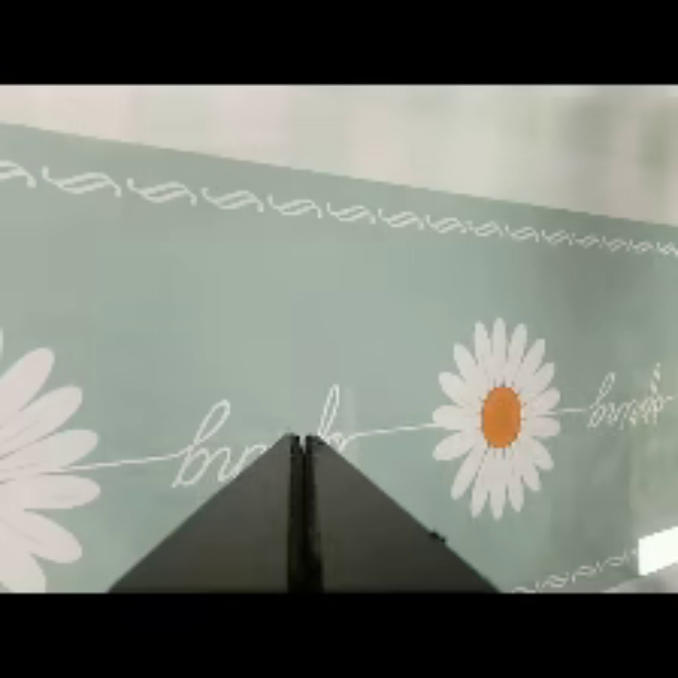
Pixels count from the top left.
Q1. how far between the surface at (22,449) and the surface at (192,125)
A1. The vector from the surface at (22,449) to the surface at (192,125) has a length of 15.6 cm.

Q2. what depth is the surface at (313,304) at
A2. Measured from the camera, the surface at (313,304) is 36.3 cm away.

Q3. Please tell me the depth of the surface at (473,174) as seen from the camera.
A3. The depth of the surface at (473,174) is 43.2 cm.

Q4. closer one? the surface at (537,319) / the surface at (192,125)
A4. Comparing the surface at (537,319) and the surface at (192,125), the smaller distance from the camera belongs to the surface at (192,125).

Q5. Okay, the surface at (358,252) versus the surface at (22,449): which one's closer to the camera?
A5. The nearer to the camera, of the surface at (358,252) and the surface at (22,449), is the surface at (22,449).

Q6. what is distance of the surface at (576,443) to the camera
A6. The z-distance from the camera to the surface at (576,443) is 49.0 cm.

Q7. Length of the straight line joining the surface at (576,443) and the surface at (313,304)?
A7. The actual distance between the surface at (576,443) and the surface at (313,304) is close to 23.4 cm.

